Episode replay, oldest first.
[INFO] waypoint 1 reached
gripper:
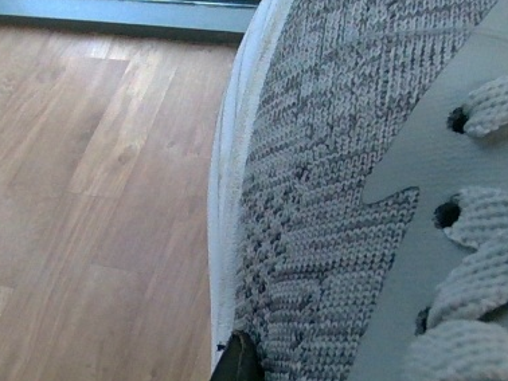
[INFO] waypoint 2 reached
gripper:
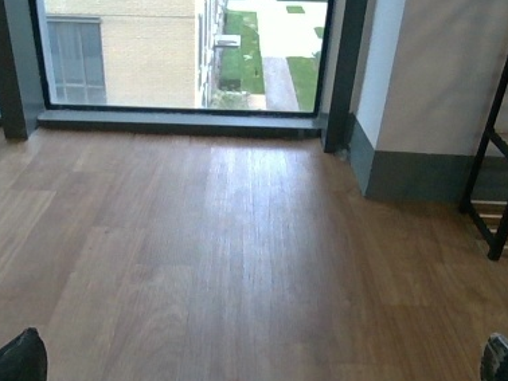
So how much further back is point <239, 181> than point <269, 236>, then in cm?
19.5
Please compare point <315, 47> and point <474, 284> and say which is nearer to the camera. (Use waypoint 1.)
point <474, 284>
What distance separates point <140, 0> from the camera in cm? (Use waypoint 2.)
142.5
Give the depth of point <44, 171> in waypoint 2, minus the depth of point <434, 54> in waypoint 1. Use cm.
114.4
